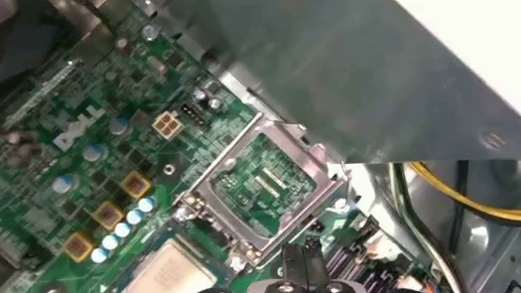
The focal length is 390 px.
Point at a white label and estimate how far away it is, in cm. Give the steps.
Position in the image: (65, 140)
Endpoints: (57, 147), (96, 109)
Span in pixels = sqrt((96 - 57)^2 + (147 - 109)^2) = 54 px
True span ≈ 2.5 cm
Distance = focal length * true span / span in pixels = 390 * 2.5 / 54 = 18.1 cm
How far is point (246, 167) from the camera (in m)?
0.200
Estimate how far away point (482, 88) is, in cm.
7.0
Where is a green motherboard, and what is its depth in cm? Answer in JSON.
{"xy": [111, 135], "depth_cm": 19.3}
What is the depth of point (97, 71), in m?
0.197
